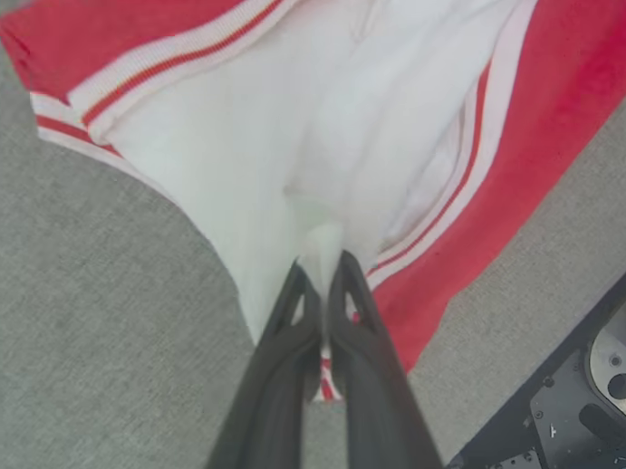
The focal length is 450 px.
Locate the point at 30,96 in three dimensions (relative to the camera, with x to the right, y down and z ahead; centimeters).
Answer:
(-10.4, -5.1, 16.8)

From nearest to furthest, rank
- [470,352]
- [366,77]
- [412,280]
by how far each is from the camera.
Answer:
[366,77] → [412,280] → [470,352]

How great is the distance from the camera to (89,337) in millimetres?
180

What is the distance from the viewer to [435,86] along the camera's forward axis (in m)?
0.148

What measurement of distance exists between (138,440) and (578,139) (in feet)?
0.720

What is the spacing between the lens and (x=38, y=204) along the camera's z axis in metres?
0.174

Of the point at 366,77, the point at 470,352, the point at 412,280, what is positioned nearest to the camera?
the point at 366,77

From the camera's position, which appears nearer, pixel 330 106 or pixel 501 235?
pixel 330 106

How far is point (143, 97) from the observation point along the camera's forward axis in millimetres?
158

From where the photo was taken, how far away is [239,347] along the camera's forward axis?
184 millimetres

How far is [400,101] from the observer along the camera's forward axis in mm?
148

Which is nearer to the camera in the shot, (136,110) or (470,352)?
(136,110)

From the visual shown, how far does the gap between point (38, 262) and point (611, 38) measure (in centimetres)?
24.1

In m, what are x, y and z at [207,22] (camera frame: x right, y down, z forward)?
(-0.037, -0.075, 0.158)

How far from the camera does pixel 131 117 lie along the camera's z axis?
0.159m

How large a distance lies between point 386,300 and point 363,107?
0.244 ft

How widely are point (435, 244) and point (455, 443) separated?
10.4 centimetres

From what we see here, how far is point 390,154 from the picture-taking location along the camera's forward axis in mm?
148

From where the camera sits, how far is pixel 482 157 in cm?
16.2

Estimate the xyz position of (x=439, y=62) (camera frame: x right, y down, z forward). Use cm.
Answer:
(4.4, -5.9, 14.9)

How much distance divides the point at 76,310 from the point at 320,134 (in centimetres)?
11.7

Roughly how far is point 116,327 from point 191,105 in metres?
0.092
